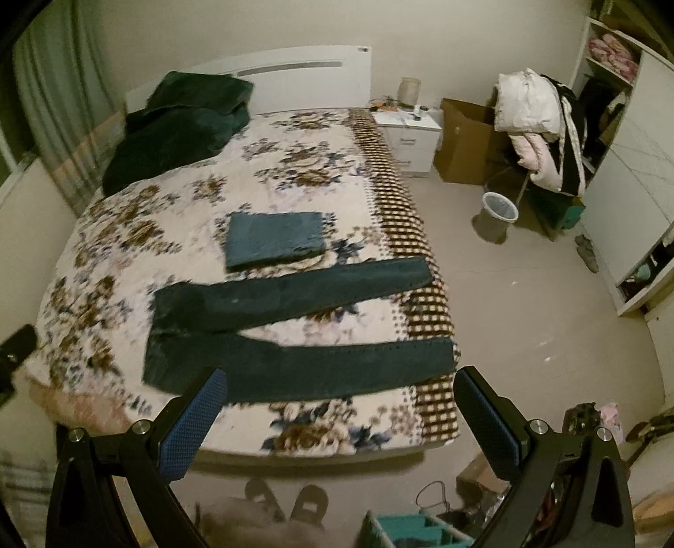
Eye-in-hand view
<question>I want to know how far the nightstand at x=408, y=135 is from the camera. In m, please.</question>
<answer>about 1.557m</answer>
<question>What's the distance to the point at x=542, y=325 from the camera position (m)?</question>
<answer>about 1.212m</answer>
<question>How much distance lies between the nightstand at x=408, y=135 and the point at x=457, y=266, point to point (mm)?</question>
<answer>about 895mm</answer>
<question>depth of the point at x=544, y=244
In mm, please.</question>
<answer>about 1567mm</answer>
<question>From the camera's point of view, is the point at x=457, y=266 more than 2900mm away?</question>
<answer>no</answer>
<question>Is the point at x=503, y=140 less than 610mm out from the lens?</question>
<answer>no</answer>
